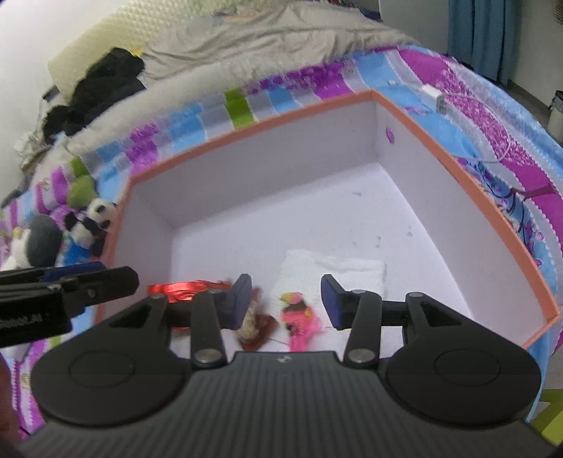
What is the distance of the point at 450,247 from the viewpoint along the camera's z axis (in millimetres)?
220

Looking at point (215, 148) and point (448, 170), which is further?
point (215, 148)

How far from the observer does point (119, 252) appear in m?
0.240

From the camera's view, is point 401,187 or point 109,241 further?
point 401,187

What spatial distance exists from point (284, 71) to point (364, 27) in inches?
15.16

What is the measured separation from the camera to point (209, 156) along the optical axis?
30.2 centimetres

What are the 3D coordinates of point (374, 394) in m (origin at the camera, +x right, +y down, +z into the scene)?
(0.020, 0.039, 0.046)

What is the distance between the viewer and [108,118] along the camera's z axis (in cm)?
59.5

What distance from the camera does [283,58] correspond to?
0.576 meters

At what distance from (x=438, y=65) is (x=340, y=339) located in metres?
0.563

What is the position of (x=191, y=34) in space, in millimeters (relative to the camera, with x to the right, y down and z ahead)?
(-365, -715, 775)

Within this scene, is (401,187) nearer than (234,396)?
No

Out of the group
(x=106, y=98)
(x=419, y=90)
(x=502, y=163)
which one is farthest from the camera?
(x=106, y=98)

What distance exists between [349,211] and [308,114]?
12.8 cm

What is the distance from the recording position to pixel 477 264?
175 millimetres

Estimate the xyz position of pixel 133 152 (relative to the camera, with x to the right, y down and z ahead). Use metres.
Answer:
(-0.357, -0.159, 0.525)

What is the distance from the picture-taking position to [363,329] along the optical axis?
74mm

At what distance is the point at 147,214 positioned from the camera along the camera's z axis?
316 mm

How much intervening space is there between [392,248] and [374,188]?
0.093m

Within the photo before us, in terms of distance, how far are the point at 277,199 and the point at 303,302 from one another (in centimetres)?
16.7

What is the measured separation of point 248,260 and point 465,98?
49.7cm

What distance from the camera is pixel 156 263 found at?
30.4 centimetres

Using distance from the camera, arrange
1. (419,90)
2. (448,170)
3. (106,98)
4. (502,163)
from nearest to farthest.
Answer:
(448,170), (502,163), (419,90), (106,98)
